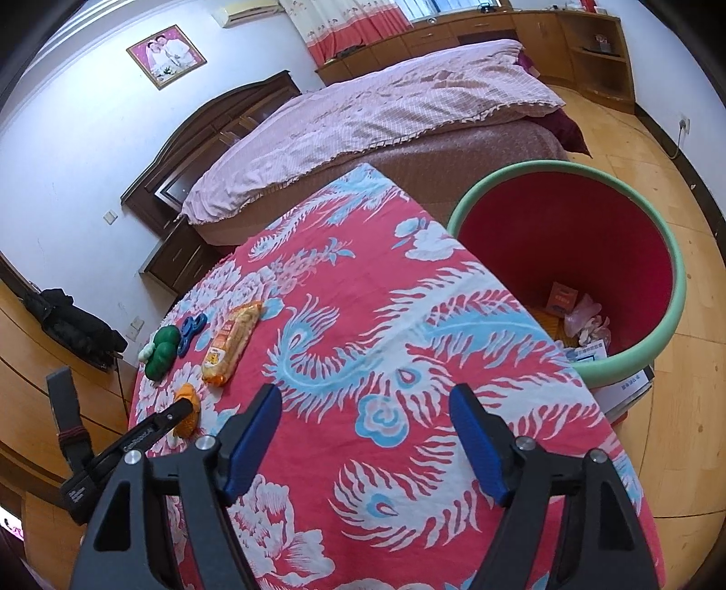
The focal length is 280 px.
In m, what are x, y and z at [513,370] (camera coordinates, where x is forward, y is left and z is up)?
(0.137, -0.083, -0.030)

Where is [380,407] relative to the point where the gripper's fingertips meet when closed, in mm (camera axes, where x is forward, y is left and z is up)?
(35, -9, -20)

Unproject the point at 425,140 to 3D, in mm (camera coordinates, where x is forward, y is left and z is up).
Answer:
(570, -149, 423)

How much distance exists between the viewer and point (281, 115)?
5.597 ft

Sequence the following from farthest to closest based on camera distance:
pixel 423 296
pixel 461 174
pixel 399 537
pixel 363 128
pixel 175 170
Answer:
pixel 175 170
pixel 363 128
pixel 461 174
pixel 423 296
pixel 399 537

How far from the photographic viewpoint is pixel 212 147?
5.459 feet

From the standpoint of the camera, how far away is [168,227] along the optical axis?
60.94 inches

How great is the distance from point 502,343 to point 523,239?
0.752ft

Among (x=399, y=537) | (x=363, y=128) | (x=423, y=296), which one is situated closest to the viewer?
(x=399, y=537)

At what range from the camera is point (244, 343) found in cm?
26.1

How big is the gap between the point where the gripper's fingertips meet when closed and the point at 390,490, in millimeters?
62

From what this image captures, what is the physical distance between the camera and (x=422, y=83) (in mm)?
770

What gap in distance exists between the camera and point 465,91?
46.4 cm

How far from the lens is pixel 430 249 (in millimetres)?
217

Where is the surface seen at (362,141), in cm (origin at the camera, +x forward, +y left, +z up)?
(67.4, 0.5, 48.7)

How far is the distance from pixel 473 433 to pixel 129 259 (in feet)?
7.206

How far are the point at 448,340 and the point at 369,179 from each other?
0.263 m

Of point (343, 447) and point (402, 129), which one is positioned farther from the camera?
point (402, 129)

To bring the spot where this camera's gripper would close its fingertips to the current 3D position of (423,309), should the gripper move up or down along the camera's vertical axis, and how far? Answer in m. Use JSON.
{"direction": "up", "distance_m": 0.040}

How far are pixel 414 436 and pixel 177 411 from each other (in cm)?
21.7

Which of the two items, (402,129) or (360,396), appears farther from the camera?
(402,129)

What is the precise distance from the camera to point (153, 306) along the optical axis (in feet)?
5.314

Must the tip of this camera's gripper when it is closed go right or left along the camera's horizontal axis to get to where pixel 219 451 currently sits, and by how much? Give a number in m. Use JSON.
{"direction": "left", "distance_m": 0.047}

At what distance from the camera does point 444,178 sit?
0.608 metres

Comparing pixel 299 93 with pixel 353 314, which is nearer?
pixel 353 314

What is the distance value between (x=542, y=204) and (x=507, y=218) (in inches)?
2.01

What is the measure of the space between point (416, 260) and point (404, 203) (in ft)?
0.294
